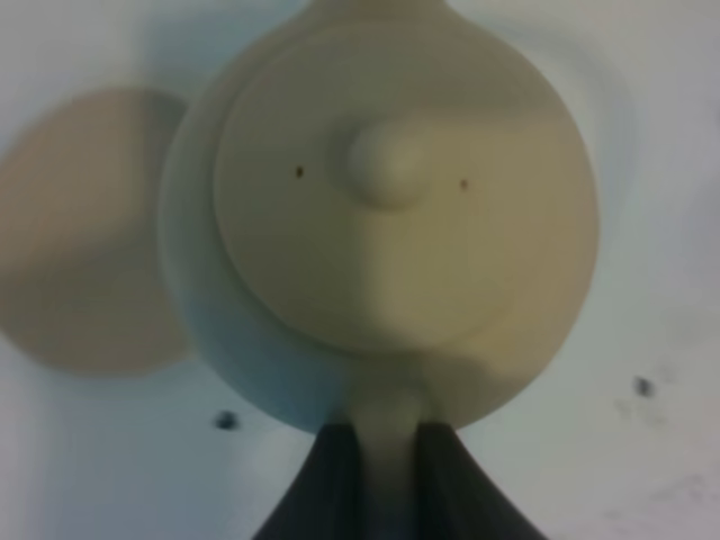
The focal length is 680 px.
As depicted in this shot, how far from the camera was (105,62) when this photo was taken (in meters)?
0.242

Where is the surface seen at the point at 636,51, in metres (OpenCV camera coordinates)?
(0.095, -0.073, 0.236)

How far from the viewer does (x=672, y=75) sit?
23.4 centimetres

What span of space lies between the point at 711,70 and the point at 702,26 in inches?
0.62

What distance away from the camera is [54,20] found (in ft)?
0.809

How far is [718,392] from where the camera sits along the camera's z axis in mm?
218

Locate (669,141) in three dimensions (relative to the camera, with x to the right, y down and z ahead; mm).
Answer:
(103, -41, 229)

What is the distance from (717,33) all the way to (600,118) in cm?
5.0

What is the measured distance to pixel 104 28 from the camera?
24.5cm

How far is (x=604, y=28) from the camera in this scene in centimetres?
23.9

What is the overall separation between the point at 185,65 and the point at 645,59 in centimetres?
15.8

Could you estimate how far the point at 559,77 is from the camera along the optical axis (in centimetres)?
23.8

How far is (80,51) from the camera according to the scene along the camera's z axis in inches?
9.59

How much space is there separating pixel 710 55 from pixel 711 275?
0.076 m

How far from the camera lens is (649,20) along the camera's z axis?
0.238 m

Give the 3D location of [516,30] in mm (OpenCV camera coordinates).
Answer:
(56, -82, 242)
